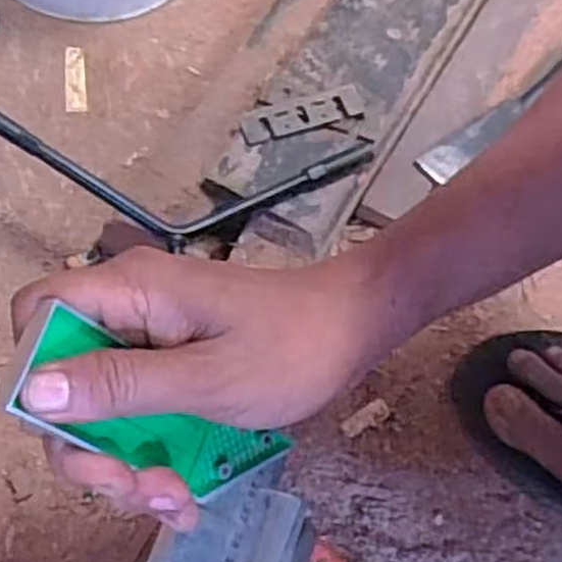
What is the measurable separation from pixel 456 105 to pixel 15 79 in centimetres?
32.6

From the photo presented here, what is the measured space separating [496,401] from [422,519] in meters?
0.081

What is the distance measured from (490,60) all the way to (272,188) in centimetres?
23.7

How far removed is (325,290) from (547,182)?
9.1cm

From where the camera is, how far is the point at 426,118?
62.3 cm

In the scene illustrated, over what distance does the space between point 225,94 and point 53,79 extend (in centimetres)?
13.7

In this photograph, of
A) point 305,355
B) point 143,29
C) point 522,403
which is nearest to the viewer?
point 305,355

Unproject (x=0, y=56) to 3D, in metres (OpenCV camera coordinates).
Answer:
(-0.213, -0.171, 0.605)

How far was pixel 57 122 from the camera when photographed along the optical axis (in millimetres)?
584

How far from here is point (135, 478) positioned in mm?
269

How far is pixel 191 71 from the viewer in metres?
0.628

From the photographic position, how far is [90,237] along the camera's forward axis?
0.538 metres

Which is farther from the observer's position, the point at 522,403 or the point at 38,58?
the point at 38,58

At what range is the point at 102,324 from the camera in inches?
10.59

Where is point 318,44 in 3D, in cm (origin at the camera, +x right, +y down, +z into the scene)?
(2.5, -16.7, 59.8)

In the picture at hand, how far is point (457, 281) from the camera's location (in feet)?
1.005

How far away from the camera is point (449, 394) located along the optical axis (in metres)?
0.535

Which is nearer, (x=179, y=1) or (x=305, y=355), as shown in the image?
(x=305, y=355)

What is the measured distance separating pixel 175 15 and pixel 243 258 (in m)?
0.239

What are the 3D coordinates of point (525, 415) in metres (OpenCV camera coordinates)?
(0.138, 0.078, 0.503)

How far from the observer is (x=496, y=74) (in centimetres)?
65.7

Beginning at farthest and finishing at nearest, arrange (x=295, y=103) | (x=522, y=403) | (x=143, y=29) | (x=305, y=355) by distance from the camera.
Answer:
1. (x=143, y=29)
2. (x=295, y=103)
3. (x=522, y=403)
4. (x=305, y=355)

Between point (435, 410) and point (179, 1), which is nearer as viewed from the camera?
point (435, 410)
